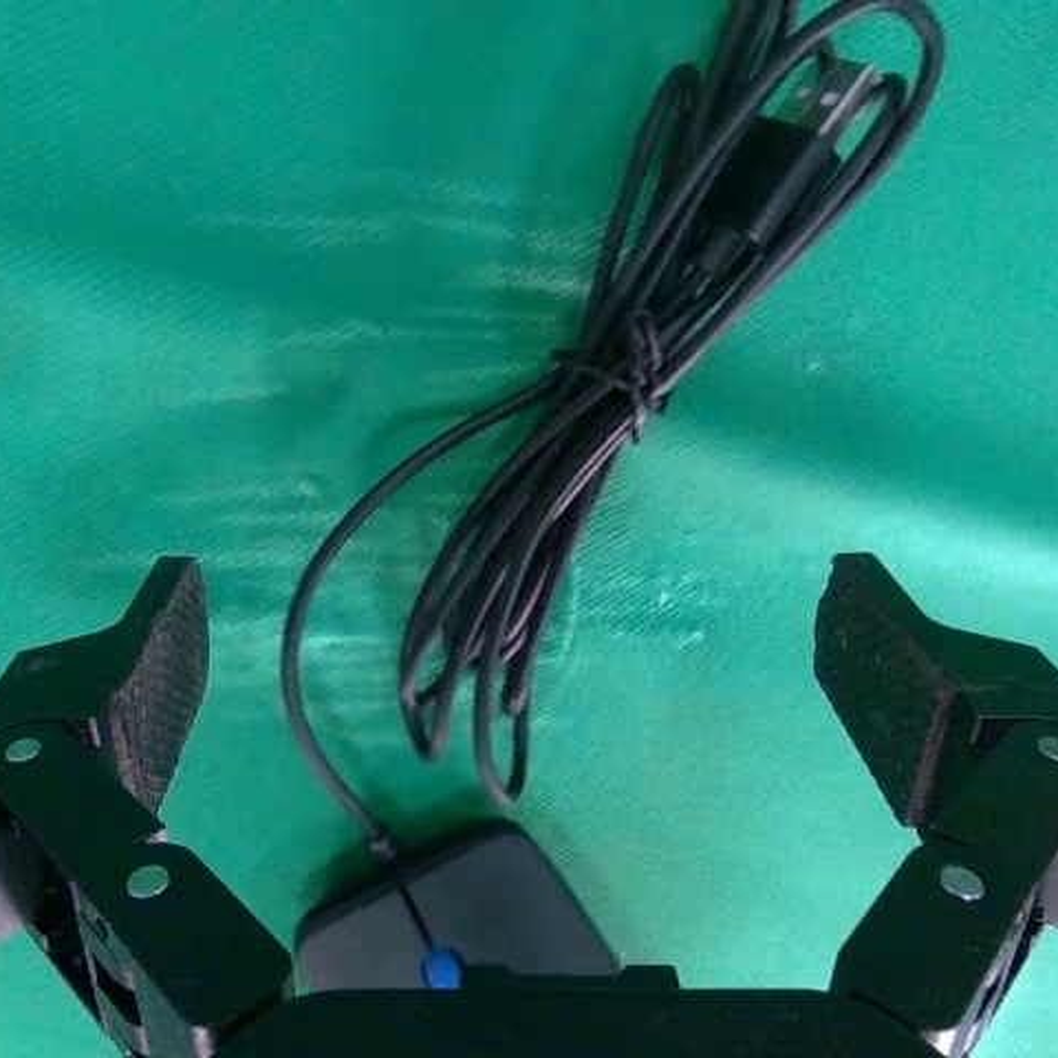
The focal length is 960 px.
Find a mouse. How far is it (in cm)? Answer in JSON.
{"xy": [459, 937], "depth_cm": 20.5}
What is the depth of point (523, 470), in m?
0.179
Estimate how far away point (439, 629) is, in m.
0.187
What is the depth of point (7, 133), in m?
0.146
